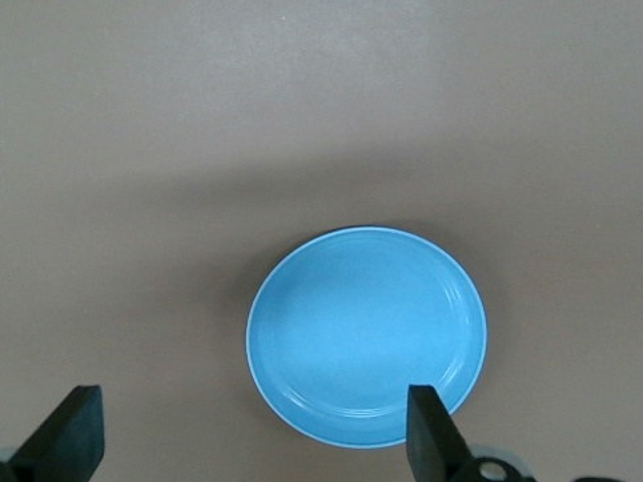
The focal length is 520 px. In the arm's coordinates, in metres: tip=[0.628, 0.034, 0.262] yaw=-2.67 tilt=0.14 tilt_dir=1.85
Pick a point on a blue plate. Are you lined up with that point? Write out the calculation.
Blue plate: pixel (369, 312)
Spot straight below the gripper: (284, 204)
Gap right in the image ~ 0.070 m
Gap up in the image ~ -0.094 m
Image right, in the arm's axes = (cos(yaw), sin(yaw)) = (cos(-2.67), sin(-2.67)) = (-0.891, -0.454)
Image up, in the arm's axes = (-sin(yaw), cos(yaw)) = (0.454, -0.891)
Move = gap right * image right + gap up * image up = 0.070 * (-0.891, -0.454) + (-0.094) * (0.454, -0.891) = (-0.105, 0.052) m
New position = tip + move = (0.628, 0.034) + (-0.105, 0.052) = (0.523, 0.086) m
Length of the move = sqrt((-0.105)**2 + 0.052**2) = 0.117 m
Lined up (within 0.02 m)? 0.117 >= 0.02, so no
